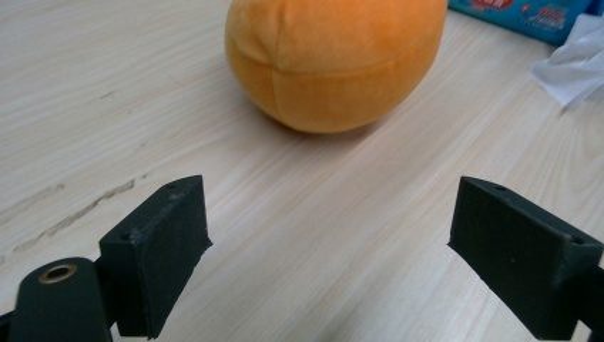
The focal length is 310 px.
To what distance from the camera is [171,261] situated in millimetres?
74

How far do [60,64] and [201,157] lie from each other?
150mm

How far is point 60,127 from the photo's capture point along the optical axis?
0.20 meters

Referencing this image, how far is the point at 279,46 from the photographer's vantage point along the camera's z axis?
140mm

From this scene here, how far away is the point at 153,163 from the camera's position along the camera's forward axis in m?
0.19

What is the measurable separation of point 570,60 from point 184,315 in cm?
34.8

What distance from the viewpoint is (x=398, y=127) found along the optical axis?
0.734ft

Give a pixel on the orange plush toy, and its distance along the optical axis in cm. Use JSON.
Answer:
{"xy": [335, 64], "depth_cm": 14.3}

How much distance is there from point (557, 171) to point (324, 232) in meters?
0.17

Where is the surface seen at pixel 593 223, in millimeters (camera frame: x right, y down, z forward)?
(177, 32, 187)

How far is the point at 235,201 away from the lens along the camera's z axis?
177 millimetres

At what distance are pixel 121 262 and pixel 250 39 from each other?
0.12 meters

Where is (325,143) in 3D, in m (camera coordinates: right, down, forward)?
(0.016, -0.019, 0.208)

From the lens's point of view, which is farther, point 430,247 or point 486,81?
point 486,81

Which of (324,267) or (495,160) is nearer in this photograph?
(324,267)

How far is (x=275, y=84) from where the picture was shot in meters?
0.15

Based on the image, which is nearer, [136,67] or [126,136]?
[126,136]

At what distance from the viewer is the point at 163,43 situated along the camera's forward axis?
0.26m
